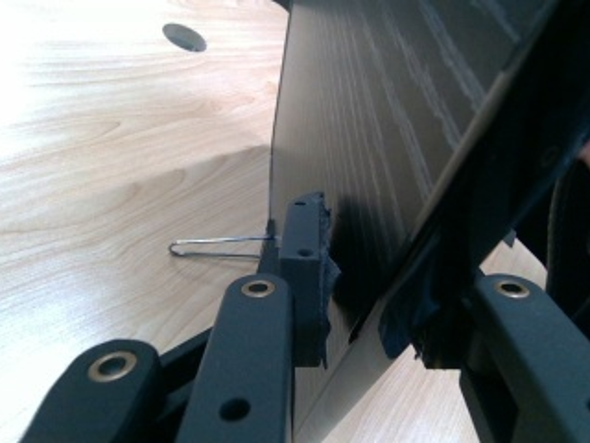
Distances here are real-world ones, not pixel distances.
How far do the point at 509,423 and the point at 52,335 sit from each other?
0.23 metres

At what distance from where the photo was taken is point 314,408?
12.6 centimetres

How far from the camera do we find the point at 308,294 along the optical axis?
85mm

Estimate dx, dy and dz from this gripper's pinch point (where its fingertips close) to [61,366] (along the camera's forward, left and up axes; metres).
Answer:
(0.104, 0.139, -0.069)

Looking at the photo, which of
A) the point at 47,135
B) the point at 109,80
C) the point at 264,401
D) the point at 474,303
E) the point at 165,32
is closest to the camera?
the point at 264,401

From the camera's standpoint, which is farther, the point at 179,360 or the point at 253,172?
the point at 253,172

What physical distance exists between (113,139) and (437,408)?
335 millimetres

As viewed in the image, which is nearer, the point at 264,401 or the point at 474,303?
the point at 264,401

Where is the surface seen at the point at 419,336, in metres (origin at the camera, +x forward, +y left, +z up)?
(0.082, -0.026, -0.024)

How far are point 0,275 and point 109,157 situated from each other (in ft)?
0.38

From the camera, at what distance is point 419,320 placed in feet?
0.25

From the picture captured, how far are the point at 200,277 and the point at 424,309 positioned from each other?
0.23 metres

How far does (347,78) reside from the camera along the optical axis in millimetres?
123

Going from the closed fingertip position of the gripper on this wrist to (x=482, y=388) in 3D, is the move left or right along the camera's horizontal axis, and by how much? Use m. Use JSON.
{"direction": "right", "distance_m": 0.018}

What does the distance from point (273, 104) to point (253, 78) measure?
45 millimetres

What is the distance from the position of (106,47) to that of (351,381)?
0.40 metres

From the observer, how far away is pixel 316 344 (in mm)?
85

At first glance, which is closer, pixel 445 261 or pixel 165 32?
pixel 445 261

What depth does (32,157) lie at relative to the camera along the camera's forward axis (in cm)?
28.1

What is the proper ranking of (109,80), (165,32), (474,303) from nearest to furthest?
1. (474,303)
2. (109,80)
3. (165,32)

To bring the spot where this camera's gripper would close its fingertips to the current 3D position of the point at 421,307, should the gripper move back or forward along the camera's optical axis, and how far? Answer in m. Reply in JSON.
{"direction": "back", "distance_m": 0.039}

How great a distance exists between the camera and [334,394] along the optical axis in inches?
4.33

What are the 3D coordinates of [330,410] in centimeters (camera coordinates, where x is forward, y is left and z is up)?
(12.2, -1.1, -5.8)

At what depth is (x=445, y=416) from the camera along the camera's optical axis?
0.31 meters

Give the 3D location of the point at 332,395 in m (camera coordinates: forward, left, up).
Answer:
(0.111, -0.011, -0.049)

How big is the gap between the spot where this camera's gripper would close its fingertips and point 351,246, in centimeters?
1.7

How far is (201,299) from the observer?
276 millimetres
